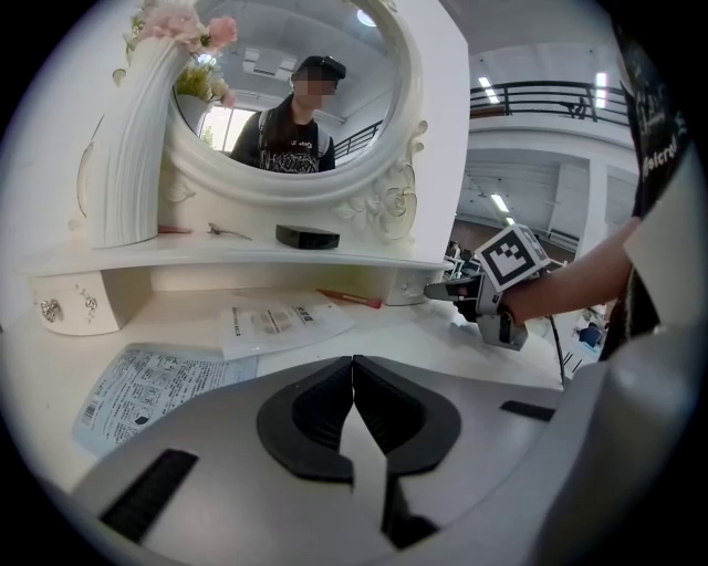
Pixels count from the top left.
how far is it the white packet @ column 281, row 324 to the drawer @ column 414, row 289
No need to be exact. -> Estimated: 23 cm.
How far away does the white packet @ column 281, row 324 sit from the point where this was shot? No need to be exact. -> About 19 cm from the camera.
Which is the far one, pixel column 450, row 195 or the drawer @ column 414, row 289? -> Probably pixel column 450, row 195.
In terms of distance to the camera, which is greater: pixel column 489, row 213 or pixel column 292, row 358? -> The farther one is pixel column 489, row 213.
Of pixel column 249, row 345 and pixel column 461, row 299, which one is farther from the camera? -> Pixel column 461, row 299 lies farther out.
